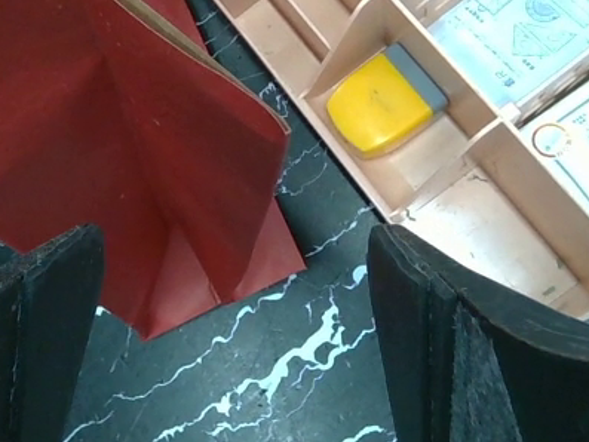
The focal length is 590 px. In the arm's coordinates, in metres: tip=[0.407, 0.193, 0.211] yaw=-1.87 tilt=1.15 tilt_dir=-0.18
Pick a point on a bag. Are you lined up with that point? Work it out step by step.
Bag: pixel (45, 104)
Going straight down, the gripper lands at: (331, 279)
Offset right in the image ~ -0.045 m
Offset up in the image ~ 0.032 m
Image right, in the arm's axes = (cos(yaw), sin(yaw)) = (cos(-1.87), sin(-1.87)) = (-0.295, -0.956)
Image up, in the arm's axes = (-sin(yaw), cos(yaw)) = (0.956, -0.295)
Move = offset right * image right + offset up * image up = -0.045 * (-0.295, -0.956) + 0.032 * (0.956, -0.295) = (0.044, 0.034) m
New position = tip + move = (0.407, 0.193) + (0.044, 0.034) = (0.451, 0.227) m
Length of the move = sqrt(0.044**2 + 0.034**2) = 0.056 m
Lined up (within 0.02 m)? 0.056 >= 0.02, so no
